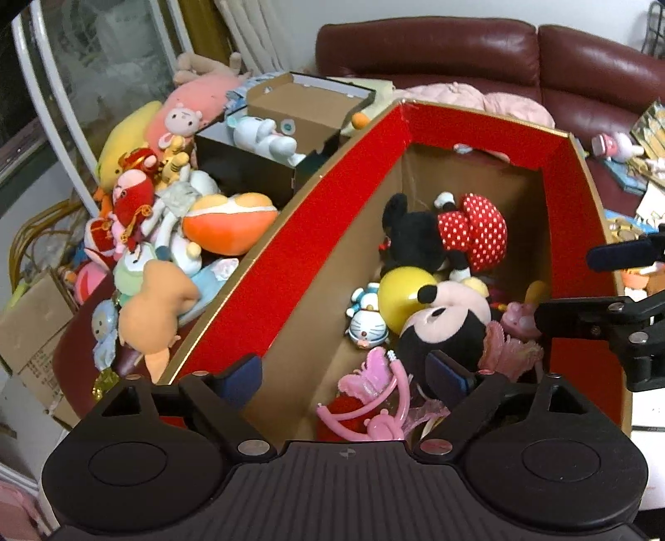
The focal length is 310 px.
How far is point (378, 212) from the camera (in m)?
0.443
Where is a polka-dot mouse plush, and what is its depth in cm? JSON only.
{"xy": [449, 233], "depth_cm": 42.5}
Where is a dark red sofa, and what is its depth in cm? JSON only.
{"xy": [457, 50], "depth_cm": 85.3}
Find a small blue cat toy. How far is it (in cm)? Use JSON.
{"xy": [366, 321], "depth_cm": 39.7}
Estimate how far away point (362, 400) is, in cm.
32.1
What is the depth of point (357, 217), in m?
0.378
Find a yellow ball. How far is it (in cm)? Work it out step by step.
Location: (399, 296)
Edges: (381, 315), (424, 271)
Size in the image = √((424 - 381)² + (315 - 271)²) = 62 px
Real size ≈ 8.3 cm
Depth = focal length · real size / size in the image = 310 · 8.3 / 62 = 41.5 cm
